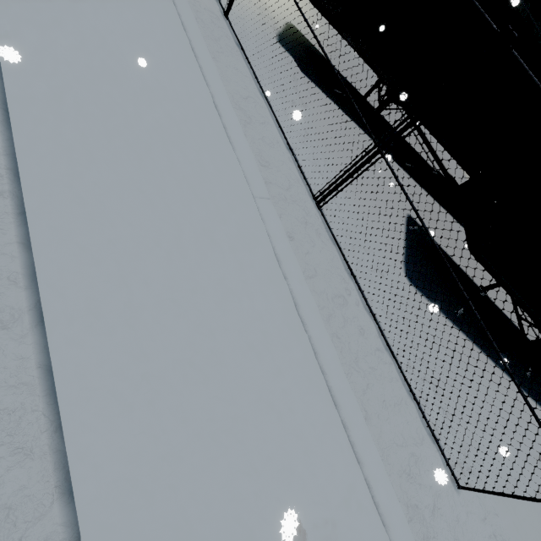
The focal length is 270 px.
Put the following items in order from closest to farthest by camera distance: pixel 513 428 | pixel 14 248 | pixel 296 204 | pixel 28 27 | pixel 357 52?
pixel 14 248, pixel 28 27, pixel 296 204, pixel 513 428, pixel 357 52

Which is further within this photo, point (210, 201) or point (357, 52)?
point (357, 52)

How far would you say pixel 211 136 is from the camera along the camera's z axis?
3988 mm

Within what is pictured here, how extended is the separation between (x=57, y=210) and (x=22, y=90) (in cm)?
138

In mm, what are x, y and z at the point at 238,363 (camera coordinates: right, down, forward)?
(-325, 959, 2777)

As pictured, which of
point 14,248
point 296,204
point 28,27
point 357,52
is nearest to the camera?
point 14,248

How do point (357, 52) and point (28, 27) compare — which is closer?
point (28, 27)

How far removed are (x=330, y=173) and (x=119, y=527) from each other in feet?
20.0

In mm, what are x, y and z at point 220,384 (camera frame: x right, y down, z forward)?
(-481, 1087, 2586)

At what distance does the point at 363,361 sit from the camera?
4066 millimetres

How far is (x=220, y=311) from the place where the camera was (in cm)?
290

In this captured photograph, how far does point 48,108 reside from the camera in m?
2.75

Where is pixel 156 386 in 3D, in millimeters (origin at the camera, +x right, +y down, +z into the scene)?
(-960, 982, 2285)

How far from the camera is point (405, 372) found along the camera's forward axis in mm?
4516

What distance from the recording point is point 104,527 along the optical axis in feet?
5.84

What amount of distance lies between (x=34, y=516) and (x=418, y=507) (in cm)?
416

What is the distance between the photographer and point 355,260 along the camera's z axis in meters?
5.04

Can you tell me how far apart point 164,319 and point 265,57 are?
697cm

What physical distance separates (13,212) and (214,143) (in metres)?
2.54

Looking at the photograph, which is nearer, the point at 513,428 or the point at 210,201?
the point at 210,201

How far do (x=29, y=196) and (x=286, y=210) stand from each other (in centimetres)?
323

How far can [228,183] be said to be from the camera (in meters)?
3.78

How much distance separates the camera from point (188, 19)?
16.0 feet
